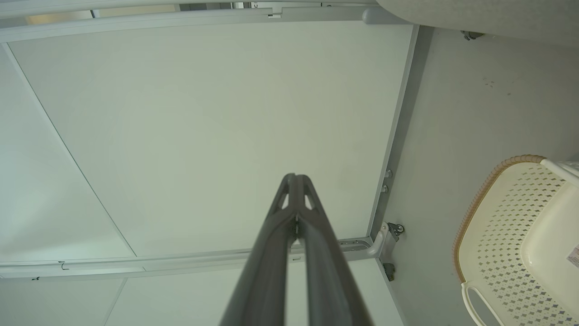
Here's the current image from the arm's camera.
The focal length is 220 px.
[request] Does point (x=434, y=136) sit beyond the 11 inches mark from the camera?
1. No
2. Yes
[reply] 2
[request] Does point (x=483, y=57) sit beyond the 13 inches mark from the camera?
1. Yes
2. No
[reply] 1
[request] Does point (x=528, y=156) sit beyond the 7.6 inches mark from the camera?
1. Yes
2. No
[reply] 1
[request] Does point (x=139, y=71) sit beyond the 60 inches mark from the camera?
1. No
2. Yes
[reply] 1
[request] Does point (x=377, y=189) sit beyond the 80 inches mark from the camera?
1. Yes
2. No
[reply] 2
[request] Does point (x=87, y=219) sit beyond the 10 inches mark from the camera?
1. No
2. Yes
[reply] 2
